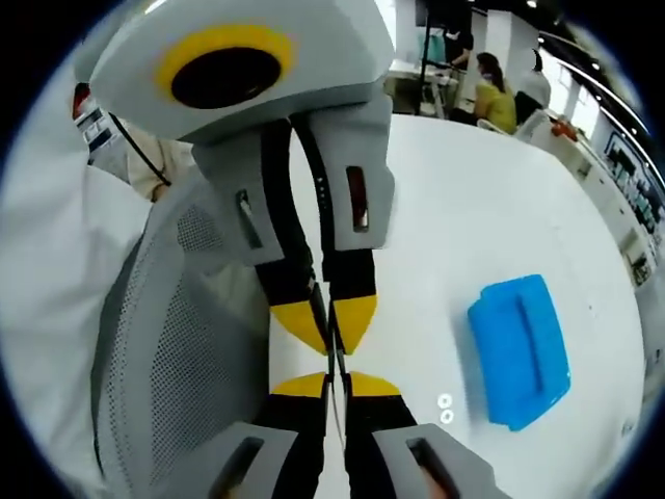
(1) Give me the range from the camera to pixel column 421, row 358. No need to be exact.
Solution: It's roughly 0.21 metres from the lens.
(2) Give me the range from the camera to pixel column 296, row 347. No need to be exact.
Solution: It's roughly 0.23 metres from the lens.
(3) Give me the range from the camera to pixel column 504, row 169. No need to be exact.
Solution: It's roughly 0.40 metres from the lens.
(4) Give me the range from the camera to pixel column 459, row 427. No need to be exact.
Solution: It's roughly 0.16 metres from the lens.
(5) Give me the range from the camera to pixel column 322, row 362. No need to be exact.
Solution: It's roughly 0.22 metres from the lens.
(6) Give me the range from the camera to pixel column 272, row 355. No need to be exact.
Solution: It's roughly 0.23 metres from the lens.
